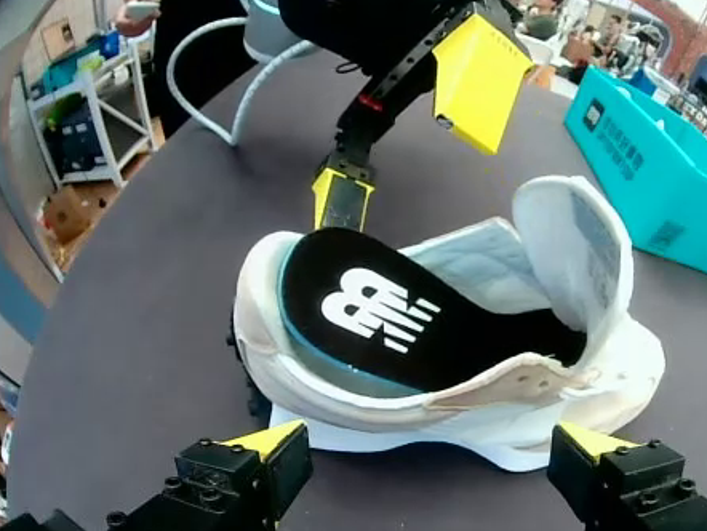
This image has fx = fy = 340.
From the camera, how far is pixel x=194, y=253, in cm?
28.5 cm.
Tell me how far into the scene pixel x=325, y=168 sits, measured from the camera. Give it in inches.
6.4 in.
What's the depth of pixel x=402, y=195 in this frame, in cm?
33.7 cm.
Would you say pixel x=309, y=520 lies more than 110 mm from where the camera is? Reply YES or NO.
YES.
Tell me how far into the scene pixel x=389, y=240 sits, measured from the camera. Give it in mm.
296 mm.
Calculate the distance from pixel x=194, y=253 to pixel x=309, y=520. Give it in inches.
9.2 in.
